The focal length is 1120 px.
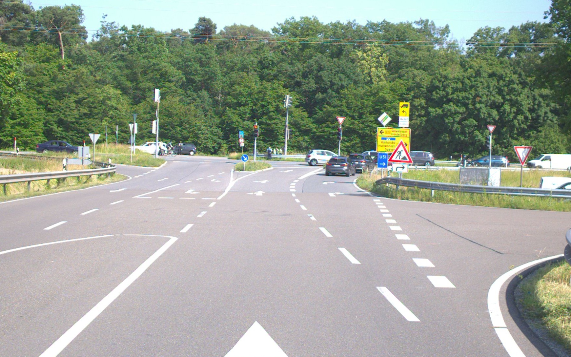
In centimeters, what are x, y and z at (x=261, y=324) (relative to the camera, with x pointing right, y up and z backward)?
(-23, -136, -1055)

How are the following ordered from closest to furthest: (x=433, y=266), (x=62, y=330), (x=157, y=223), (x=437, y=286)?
1. (x=62, y=330)
2. (x=437, y=286)
3. (x=433, y=266)
4. (x=157, y=223)

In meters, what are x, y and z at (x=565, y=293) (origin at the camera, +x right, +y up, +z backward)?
(3.40, -1.39, -13.65)

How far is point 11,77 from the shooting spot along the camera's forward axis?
67.1 meters

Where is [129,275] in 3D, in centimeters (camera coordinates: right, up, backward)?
(-201, -124, -1451)

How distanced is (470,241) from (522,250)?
1.97m

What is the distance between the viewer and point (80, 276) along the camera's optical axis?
46.9ft

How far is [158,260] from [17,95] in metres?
52.8

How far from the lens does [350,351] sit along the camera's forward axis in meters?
9.22

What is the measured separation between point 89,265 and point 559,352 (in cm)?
814

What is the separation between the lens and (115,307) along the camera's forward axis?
1150 cm

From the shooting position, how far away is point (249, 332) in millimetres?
10146

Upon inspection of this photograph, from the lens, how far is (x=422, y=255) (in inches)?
748

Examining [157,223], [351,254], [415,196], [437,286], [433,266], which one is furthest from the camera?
[415,196]

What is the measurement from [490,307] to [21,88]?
196ft

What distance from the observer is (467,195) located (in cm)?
4309

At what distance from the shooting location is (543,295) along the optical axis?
43.3 ft

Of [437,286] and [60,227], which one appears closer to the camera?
[437,286]

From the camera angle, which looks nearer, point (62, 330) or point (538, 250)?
point (62, 330)

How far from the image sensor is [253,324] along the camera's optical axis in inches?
415

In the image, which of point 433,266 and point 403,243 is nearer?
point 433,266

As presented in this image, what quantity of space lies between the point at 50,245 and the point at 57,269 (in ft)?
12.9

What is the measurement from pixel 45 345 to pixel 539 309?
17.6 feet
